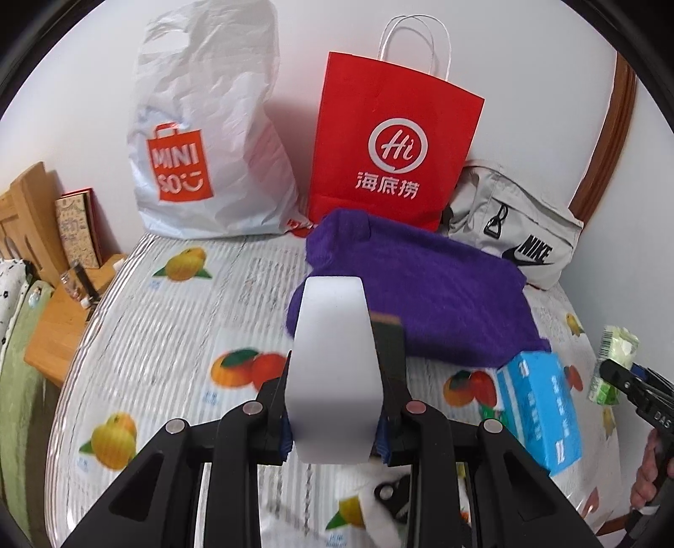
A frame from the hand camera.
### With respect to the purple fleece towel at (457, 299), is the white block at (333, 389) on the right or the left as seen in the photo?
left

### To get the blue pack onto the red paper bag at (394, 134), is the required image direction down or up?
up

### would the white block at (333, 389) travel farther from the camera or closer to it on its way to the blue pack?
farther

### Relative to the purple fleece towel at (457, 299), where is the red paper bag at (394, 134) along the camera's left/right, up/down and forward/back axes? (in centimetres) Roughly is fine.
10 centimeters left, 23 centimeters up, 5 centimeters back

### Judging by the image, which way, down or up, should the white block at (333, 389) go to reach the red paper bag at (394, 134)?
up

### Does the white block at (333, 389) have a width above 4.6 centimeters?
nope

